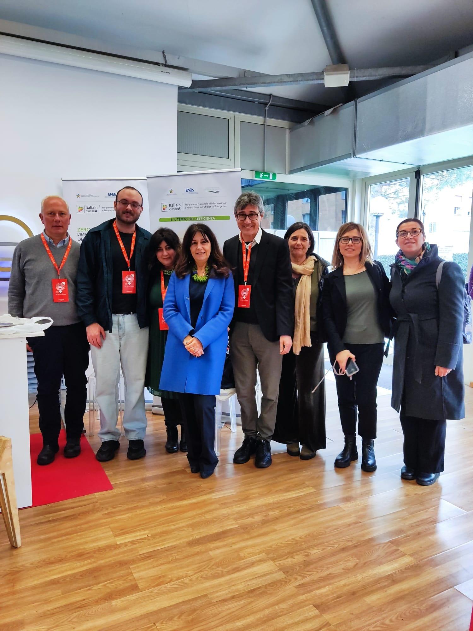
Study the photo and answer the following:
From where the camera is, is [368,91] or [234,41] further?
[368,91]

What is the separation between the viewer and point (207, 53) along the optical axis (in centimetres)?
467

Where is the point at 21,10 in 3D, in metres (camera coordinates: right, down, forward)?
(-1.88, -2.67, 3.92)

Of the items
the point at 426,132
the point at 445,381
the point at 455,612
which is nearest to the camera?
the point at 455,612

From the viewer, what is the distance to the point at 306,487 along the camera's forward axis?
8.68ft

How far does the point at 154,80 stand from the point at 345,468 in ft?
13.1

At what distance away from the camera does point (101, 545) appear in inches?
81.9

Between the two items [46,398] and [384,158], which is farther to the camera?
[384,158]

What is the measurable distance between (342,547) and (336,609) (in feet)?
1.32

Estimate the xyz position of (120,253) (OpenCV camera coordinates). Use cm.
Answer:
(-74, -40, 287)

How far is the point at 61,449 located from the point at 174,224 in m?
1.89

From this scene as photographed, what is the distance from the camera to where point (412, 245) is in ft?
8.40

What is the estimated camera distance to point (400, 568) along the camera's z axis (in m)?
1.93

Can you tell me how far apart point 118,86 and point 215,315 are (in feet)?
9.97

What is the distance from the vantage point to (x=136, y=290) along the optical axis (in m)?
2.91

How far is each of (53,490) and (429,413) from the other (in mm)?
2196

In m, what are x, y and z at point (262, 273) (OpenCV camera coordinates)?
(0.16, -0.26, 2.74)

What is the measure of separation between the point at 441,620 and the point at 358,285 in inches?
67.0

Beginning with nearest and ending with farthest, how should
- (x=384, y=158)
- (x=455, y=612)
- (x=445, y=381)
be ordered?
(x=455, y=612), (x=445, y=381), (x=384, y=158)

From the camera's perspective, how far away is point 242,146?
586 cm

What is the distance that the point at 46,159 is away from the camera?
418 cm

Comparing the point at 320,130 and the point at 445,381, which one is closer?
the point at 445,381

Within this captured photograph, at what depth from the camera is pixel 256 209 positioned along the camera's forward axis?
8.89 ft
